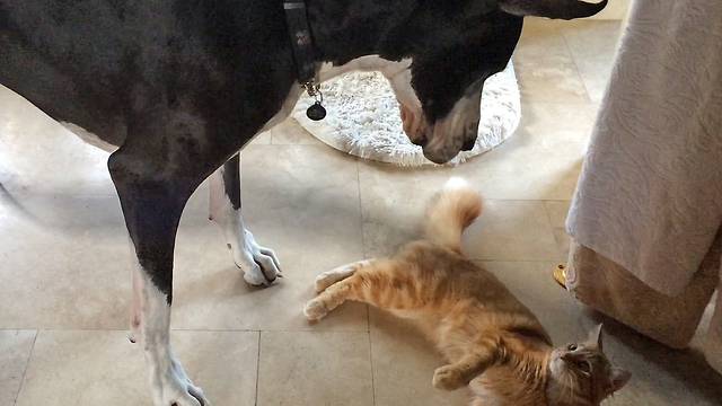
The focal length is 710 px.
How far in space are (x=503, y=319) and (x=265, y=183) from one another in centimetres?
77

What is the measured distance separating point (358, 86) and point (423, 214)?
1.95ft

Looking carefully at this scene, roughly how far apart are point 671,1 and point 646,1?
4 centimetres

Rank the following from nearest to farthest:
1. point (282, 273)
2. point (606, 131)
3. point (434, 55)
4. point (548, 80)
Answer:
point (434, 55), point (606, 131), point (282, 273), point (548, 80)

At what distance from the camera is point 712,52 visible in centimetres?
113

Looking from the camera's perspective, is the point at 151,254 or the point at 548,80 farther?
the point at 548,80

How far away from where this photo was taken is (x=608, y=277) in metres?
1.50

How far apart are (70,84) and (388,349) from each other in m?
0.82

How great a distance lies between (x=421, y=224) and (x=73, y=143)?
3.17 ft

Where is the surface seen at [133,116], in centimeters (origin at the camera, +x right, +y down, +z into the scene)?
(-34, -13, 105)

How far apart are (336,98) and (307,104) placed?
9 cm

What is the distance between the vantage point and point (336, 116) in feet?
6.85

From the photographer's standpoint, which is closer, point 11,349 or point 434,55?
point 434,55

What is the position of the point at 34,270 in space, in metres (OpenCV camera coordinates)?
(-0.72, 0.15, 1.57)

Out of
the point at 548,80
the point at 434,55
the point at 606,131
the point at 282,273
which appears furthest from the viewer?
the point at 548,80

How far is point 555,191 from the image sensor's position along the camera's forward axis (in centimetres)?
194

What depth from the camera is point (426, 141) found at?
1.23 meters

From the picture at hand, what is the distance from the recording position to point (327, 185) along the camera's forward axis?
189 centimetres

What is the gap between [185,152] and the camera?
105 centimetres

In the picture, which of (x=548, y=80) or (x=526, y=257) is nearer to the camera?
(x=526, y=257)

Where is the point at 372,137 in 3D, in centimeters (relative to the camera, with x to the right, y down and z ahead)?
(3, -19, 201)

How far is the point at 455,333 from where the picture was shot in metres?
1.45

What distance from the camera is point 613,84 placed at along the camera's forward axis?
129 centimetres
